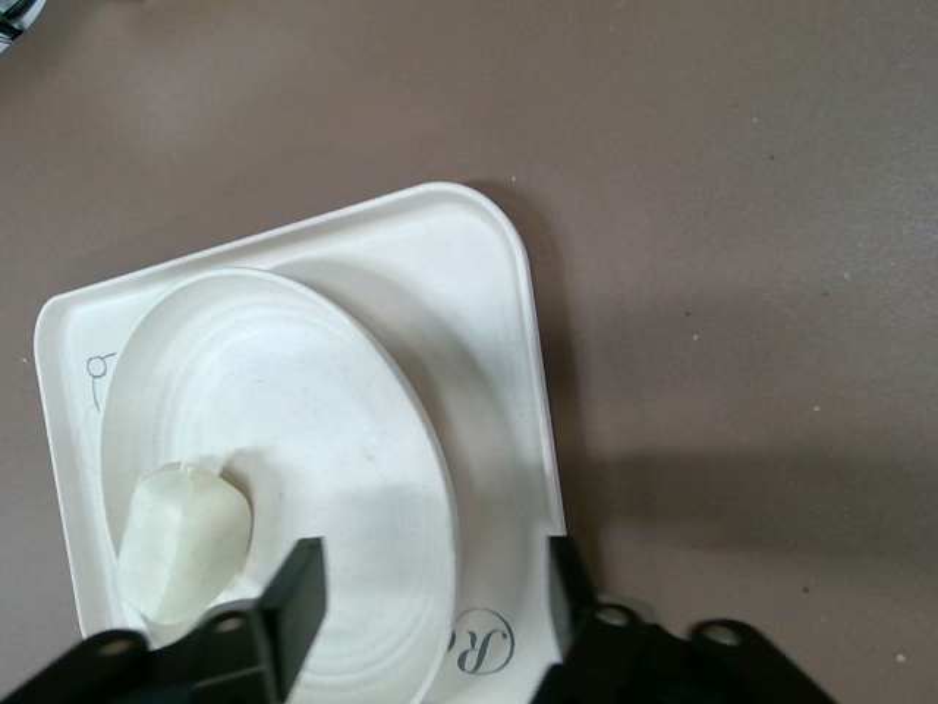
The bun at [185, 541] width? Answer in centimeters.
Somewhere near 5.2 centimeters.

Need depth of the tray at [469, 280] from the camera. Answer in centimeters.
The depth is 20.2 centimeters.

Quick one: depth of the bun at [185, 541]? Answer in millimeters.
About 232 millimeters.

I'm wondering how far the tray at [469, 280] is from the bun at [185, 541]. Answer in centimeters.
Close to 15.9 centimeters.

